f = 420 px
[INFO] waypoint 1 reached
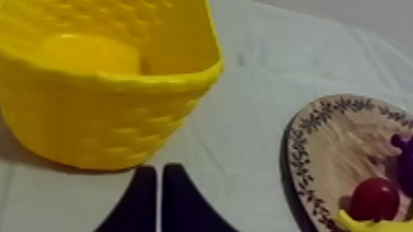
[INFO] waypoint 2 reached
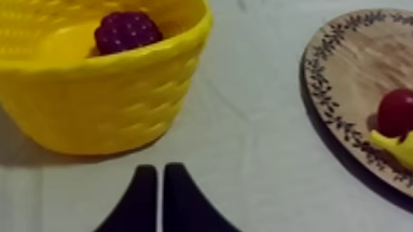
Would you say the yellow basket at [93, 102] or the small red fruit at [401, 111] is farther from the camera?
small red fruit

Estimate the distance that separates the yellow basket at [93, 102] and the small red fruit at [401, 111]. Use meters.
0.269

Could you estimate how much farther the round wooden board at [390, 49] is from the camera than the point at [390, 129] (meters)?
0.124

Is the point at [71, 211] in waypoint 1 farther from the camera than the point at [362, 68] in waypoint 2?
no

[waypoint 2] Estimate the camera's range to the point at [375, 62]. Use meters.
0.462

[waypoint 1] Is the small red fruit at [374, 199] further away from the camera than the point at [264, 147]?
no

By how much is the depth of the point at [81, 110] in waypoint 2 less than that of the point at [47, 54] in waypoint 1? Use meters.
0.143

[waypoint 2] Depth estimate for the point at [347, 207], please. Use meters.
0.330

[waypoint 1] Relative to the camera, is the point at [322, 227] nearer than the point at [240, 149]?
yes

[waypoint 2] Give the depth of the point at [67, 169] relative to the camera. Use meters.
0.343

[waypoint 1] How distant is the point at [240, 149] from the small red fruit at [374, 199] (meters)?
0.147

